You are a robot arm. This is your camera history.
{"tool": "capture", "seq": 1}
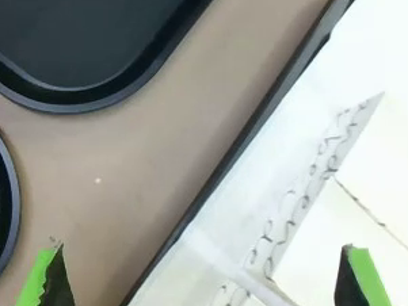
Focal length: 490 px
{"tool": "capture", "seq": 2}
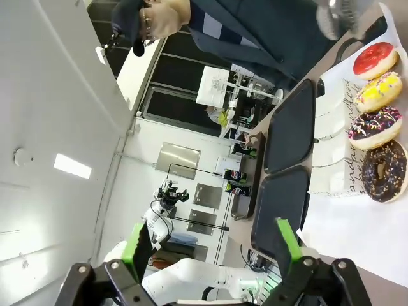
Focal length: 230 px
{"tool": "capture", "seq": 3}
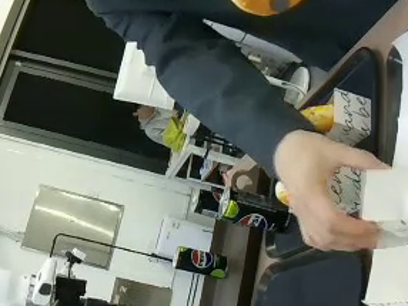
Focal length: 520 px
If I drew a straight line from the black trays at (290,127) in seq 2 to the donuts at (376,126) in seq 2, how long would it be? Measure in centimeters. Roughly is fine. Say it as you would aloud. forty-five centimetres
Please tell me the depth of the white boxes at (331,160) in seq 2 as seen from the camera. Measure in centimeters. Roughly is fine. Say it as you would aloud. thirty-eight centimetres
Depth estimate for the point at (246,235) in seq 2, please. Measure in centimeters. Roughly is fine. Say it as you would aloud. eighty-seven centimetres
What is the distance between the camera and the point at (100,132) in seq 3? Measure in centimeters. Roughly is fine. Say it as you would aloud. four hundred centimetres
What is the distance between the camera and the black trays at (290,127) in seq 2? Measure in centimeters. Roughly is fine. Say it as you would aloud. seventy centimetres
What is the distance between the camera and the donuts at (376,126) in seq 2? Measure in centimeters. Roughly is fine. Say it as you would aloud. twenty-six centimetres
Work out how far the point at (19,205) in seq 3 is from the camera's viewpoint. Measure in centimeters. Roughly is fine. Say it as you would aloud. three hundred seventy centimetres
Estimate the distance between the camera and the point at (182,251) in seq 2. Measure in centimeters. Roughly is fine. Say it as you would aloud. three hundred seventy-four centimetres
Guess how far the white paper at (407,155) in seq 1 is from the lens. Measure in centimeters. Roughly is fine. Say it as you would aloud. twenty-six centimetres
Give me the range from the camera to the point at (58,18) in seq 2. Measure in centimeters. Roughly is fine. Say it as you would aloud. one hundred forty centimetres
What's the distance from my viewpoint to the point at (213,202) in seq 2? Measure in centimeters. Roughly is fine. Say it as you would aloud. three hundred ninety-six centimetres
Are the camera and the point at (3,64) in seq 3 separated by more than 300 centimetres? yes
